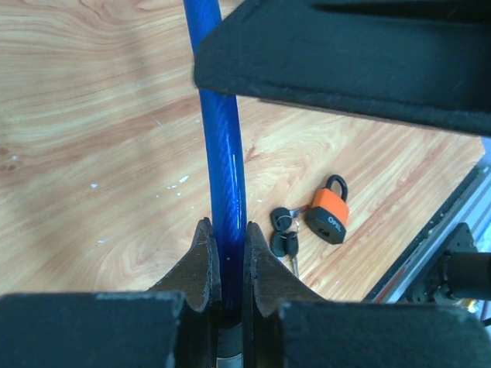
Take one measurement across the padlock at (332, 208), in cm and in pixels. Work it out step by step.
Physical size ≈ 4.2 cm
Endpoints: (313, 199), (348, 216)
Apparent size = √((348 - 313)² + (216 - 199)²) = 39 px
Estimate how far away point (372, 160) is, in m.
0.424
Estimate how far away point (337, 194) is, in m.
0.373
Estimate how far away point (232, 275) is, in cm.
9.1
